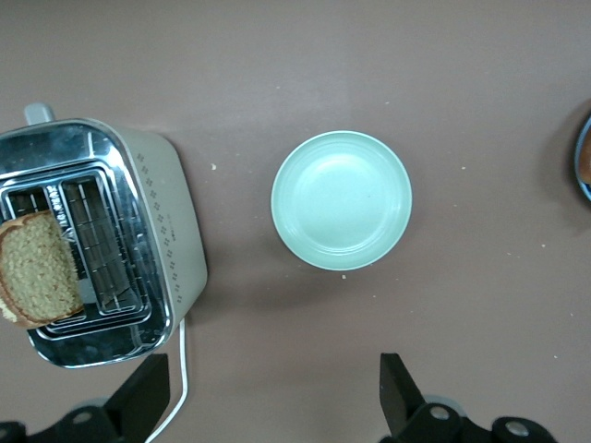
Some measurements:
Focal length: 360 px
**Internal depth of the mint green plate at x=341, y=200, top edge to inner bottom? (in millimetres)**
16 mm

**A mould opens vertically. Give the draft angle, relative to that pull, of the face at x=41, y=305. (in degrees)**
11°

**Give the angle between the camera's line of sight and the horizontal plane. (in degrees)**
81°

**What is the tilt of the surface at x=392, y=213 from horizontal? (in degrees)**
20°

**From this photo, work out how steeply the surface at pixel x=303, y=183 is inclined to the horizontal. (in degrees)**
7°

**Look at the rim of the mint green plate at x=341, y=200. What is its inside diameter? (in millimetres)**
187 mm

